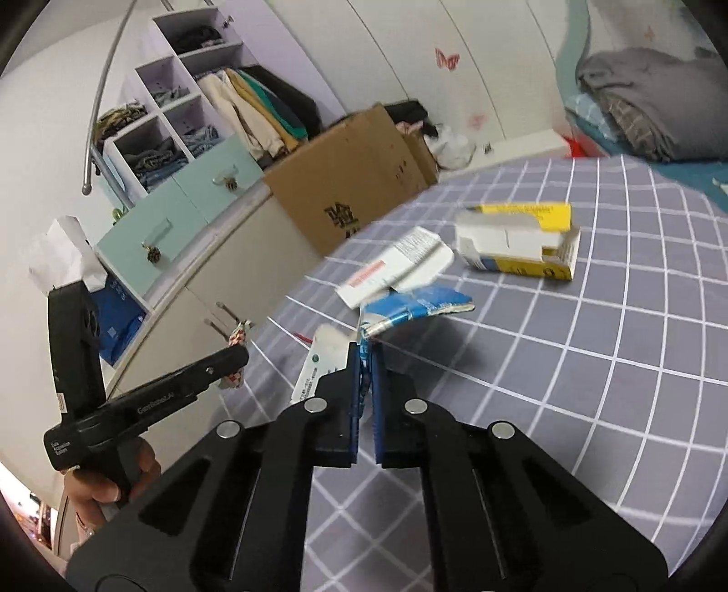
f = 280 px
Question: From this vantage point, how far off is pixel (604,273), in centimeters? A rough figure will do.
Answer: I'd estimate 14 cm.

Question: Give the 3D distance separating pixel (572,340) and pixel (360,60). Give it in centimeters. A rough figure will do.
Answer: approx 151 cm

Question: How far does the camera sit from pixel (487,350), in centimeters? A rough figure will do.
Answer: The camera is 17 cm from pixel (487,350).

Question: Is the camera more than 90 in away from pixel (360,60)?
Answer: no

